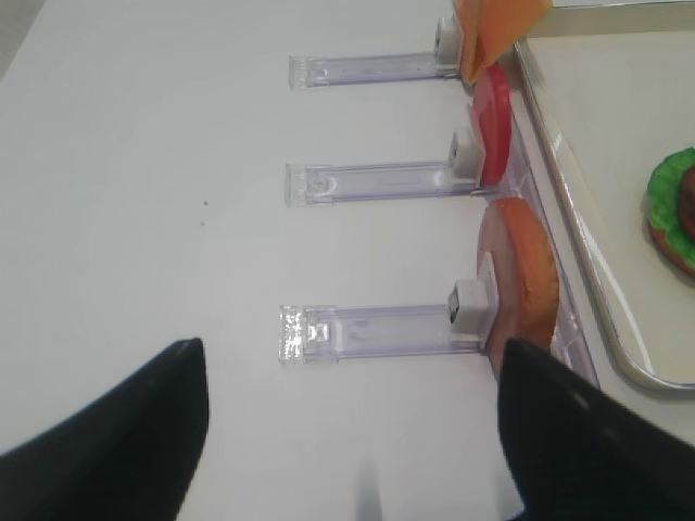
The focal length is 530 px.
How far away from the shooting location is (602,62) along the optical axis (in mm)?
486

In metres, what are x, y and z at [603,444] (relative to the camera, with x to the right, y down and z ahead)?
(0.036, 0.029, 0.076)

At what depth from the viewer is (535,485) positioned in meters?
0.100

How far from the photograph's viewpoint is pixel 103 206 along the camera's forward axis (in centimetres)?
41.3

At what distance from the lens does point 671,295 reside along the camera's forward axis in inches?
13.70

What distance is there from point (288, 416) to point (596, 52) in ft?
1.382

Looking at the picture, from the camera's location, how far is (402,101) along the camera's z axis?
46.8 centimetres

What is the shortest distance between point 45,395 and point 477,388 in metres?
0.262

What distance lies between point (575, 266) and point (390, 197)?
0.139 metres

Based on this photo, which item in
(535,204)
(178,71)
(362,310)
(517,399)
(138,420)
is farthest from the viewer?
(178,71)

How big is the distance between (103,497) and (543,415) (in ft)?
0.236

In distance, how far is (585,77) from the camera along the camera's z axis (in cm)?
47.5

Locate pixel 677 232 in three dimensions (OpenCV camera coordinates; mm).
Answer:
(212, -2, 346)

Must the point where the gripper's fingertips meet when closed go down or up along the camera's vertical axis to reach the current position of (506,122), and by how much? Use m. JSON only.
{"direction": "up", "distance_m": 0.103}

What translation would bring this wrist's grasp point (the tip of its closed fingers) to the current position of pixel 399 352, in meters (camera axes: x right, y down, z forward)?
(0.031, 0.045, 0.213)

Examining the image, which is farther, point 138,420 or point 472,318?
point 472,318

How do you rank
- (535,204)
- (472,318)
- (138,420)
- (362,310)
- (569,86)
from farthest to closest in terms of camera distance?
(569,86) > (535,204) > (362,310) > (472,318) > (138,420)

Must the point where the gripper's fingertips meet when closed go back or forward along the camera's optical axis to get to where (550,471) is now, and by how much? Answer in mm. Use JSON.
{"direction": "back", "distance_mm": 27}

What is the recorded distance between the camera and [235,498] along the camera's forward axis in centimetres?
28.9

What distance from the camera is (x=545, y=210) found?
396 mm

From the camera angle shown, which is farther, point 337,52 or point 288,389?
point 337,52

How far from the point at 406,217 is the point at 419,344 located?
10.2cm

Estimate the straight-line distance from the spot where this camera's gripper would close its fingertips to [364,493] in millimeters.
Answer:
200

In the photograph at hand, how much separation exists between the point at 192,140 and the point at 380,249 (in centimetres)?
19.3

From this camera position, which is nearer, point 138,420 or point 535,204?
point 138,420

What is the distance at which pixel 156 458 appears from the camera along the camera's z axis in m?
0.093

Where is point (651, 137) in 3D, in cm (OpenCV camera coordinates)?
(24.1, -7.9, 42.8)
